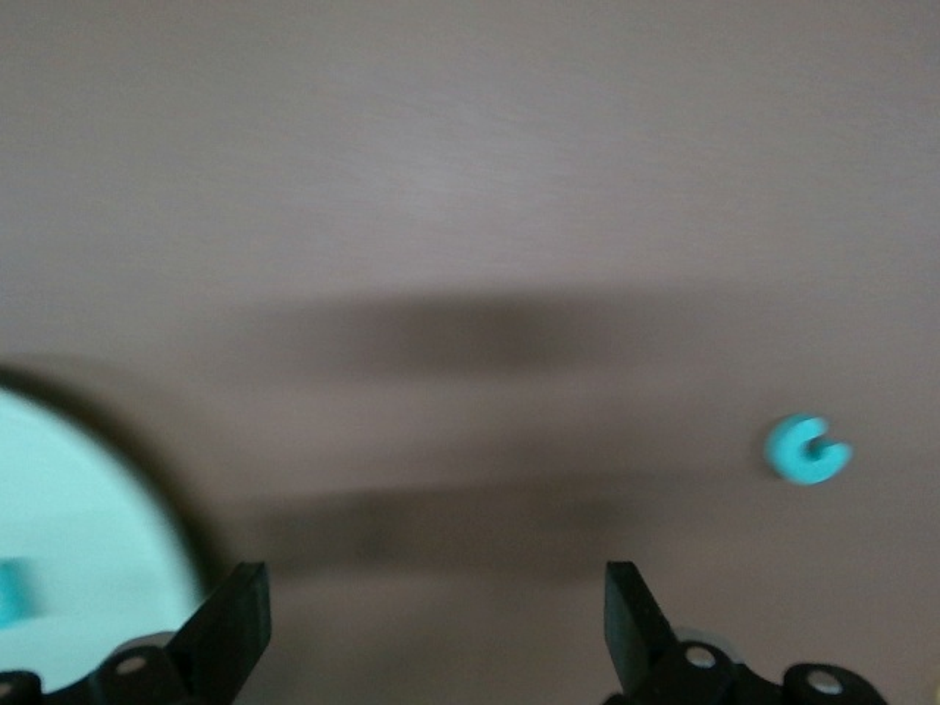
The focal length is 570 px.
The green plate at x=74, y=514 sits 142 millimetres from the gripper's fingertips.
